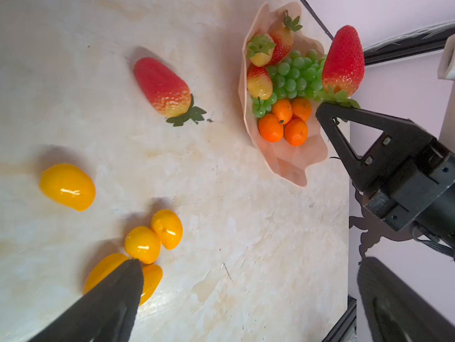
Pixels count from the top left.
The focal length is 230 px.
Q: To center the held strawberry on the gripper's axis, what sideways and vertical motion is required, in millimeters? Roughly is fine. Positive means right and down.
A: (83, -58)
Q: Work out how far the held strawberry is from the camera's viewpoint. Answer in millimeters. Roughly is fine.
A: 197
